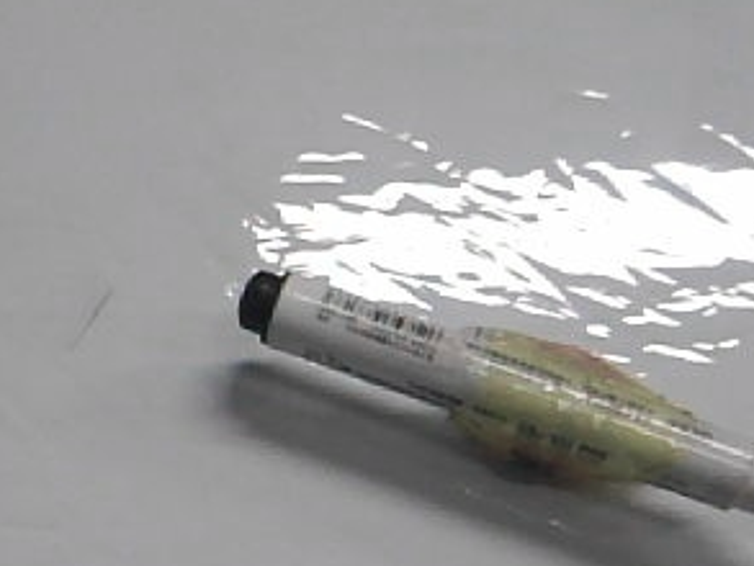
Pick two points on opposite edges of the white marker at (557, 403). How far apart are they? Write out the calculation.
Physical size ~ 2.6 cm
Edges: (532, 468), (578, 351)
Size in pixels = sqrt((578 - 532)**2 + (468 - 351)**2) = 126 px
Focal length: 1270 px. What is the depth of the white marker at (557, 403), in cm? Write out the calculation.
Depth = focal length * physical size / size in pixels = 1270 * 2.6 / 126 = 26.2 cm
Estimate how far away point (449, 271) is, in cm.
28.8
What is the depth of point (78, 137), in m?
0.30
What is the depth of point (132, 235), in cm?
28.9
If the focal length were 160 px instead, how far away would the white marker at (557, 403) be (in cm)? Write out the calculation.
Depth = focal length * physical size / size in pixels = 160 * 2.6 / 126 = 3.3 cm
